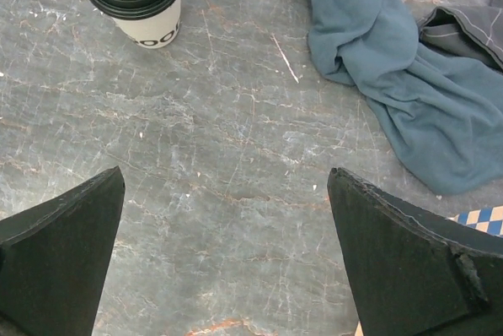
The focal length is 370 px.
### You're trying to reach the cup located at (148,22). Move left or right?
Relative to my fingers, the cup located at (148,22) is on my left.

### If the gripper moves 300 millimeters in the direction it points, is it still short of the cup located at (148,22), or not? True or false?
false

